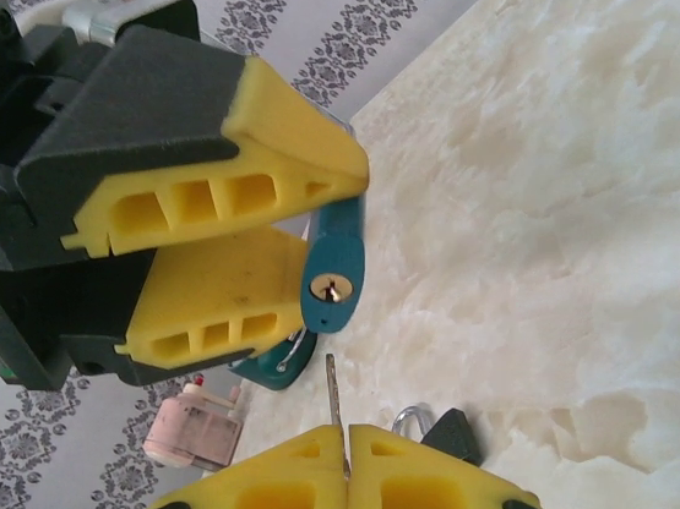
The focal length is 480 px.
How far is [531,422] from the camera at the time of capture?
20.6cm

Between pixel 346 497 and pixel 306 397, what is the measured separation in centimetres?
37.3

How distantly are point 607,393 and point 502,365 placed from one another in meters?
0.059

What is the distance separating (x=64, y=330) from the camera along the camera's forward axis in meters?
0.121

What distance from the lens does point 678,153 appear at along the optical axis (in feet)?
0.678

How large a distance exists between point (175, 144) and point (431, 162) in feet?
1.182

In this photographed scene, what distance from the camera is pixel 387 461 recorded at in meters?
0.073

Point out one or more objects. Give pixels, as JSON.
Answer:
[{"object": "thin key", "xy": [335, 398]}]

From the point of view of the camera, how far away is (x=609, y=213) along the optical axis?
0.734 ft

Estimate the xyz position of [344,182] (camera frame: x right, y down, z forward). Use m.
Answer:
(0.001, -0.016, 0.110)

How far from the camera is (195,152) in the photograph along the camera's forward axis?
0.092 metres

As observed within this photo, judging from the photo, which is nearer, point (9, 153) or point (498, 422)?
point (9, 153)

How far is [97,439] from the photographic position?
0.607m

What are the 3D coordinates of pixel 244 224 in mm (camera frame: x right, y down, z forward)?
(-21, -7, 109)

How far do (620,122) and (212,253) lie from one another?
219 millimetres

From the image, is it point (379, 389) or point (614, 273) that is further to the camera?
point (379, 389)

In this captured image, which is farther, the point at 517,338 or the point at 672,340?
the point at 517,338

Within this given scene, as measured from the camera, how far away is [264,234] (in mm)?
147
